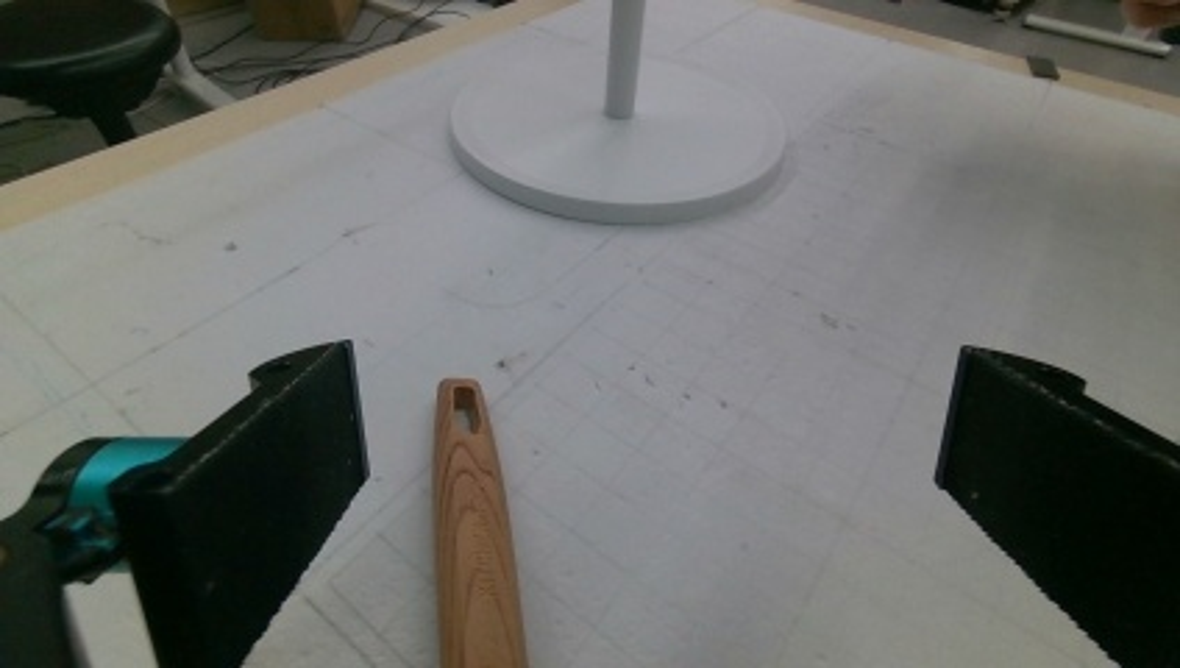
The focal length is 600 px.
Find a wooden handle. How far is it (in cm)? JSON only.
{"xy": [480, 624], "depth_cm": 15.3}
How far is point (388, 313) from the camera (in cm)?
26.1
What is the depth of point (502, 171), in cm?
32.5
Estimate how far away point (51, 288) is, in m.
0.262
